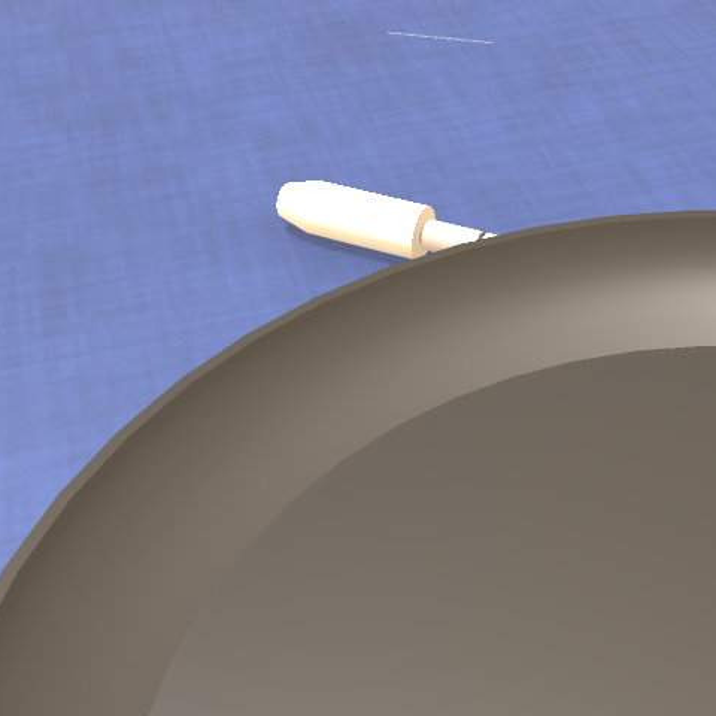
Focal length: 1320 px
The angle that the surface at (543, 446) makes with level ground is 0°.
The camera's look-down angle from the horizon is 39°.
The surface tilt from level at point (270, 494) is 21°.
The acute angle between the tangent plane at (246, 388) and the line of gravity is 46°.
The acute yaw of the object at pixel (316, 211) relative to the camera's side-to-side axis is 27°.
